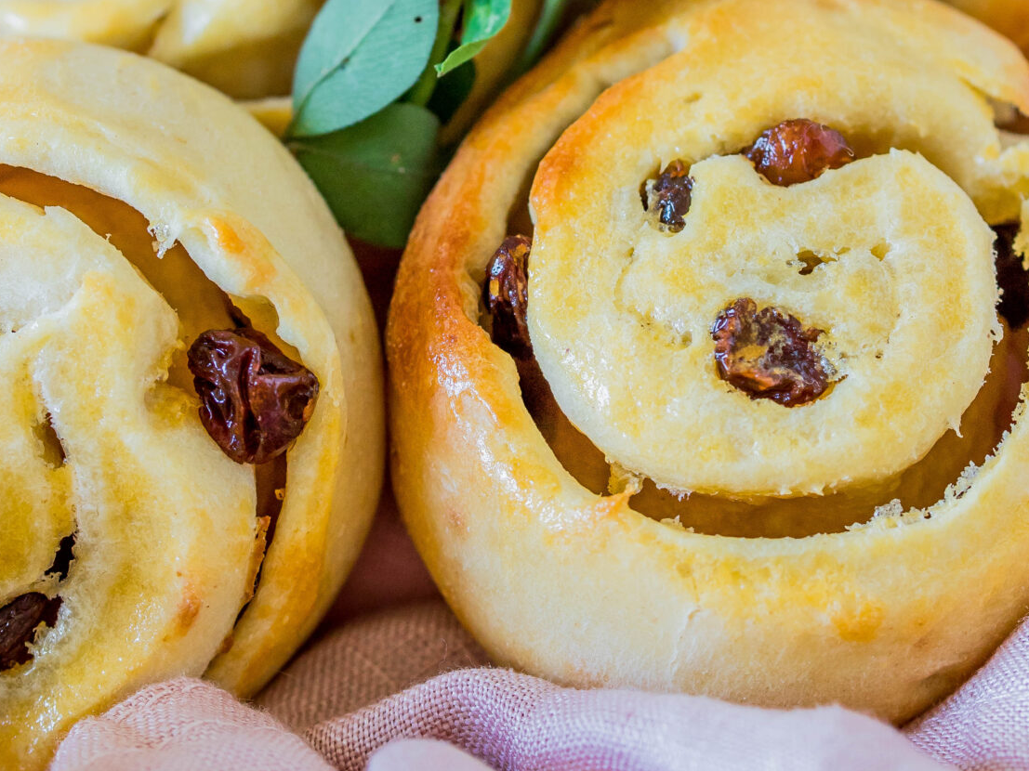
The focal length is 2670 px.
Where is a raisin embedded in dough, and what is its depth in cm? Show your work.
Pixel: (250, 393)
Edges: (209, 329), (285, 448)
Apparent size = √((285 − 209)² + (448 − 329)²) = 141 px
Real size ≈ 1.4 cm
Distance from the camera = focal length × real size / apparent size = 2670 × 1.4 / 141 = 26.5 cm
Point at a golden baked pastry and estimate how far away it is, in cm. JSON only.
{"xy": [766, 350], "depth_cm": 25.9}
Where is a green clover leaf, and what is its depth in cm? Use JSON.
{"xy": [364, 48], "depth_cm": 27.8}
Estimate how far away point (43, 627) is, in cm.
25.4
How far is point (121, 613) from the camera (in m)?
0.25
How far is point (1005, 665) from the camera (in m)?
0.26
